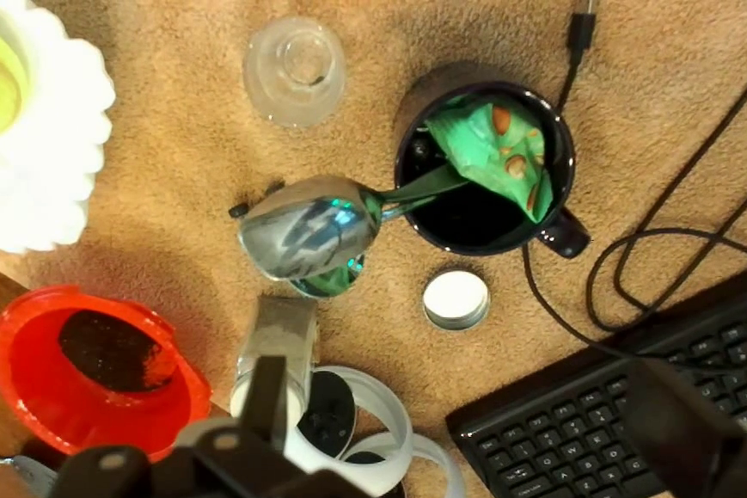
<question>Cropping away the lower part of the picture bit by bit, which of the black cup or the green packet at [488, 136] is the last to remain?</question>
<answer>the green packet</answer>
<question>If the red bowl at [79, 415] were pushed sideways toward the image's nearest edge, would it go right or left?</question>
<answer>left</answer>
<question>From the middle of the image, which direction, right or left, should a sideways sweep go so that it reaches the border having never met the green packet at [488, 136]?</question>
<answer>left</answer>
